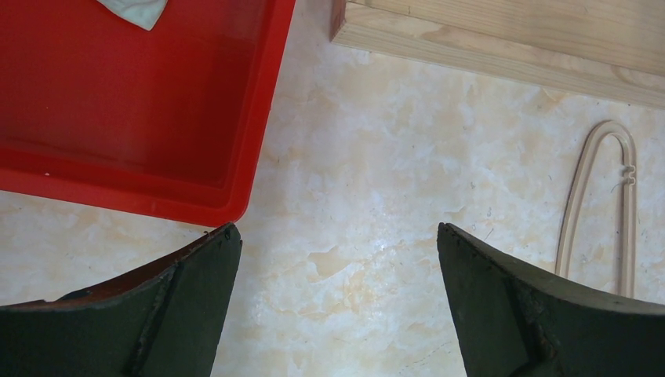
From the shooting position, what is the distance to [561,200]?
0.40 metres

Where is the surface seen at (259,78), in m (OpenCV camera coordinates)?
(-0.053, -0.075, 0.231)

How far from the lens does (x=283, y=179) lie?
0.32 metres

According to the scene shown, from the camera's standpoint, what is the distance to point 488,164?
0.37 metres

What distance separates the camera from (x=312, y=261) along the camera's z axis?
0.33 metres

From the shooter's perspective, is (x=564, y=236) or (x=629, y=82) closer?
(x=629, y=82)

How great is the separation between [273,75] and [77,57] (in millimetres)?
169

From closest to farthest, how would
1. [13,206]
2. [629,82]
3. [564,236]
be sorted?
1. [13,206]
2. [629,82]
3. [564,236]

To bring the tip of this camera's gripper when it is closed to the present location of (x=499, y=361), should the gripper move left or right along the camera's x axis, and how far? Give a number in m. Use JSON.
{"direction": "right", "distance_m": 0.045}

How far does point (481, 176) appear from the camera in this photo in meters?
0.37

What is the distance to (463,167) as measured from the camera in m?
0.36

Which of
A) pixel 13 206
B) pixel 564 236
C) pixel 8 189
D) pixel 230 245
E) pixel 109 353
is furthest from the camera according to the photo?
pixel 564 236

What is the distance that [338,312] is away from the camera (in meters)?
0.34

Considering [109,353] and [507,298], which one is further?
[507,298]

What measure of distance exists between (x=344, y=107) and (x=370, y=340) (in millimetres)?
238

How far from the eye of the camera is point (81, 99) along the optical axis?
0.27 m

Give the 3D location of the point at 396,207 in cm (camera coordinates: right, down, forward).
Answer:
(5.9, 2.0, 34.7)

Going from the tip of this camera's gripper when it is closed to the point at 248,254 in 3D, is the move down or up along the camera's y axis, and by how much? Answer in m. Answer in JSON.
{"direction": "down", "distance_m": 0.041}

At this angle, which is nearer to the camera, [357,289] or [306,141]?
[306,141]

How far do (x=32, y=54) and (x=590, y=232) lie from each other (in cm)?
59.1

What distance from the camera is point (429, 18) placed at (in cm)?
33.6

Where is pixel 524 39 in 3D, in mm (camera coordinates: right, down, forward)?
(203, -162, 365)

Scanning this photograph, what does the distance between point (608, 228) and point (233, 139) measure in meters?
0.46

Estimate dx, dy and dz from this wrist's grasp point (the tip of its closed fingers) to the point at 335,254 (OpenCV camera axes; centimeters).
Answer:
(-0.3, 4.5, 18.5)

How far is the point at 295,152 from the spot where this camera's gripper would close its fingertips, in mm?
180

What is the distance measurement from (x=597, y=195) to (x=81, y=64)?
55.8 centimetres

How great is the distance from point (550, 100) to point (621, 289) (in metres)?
0.27
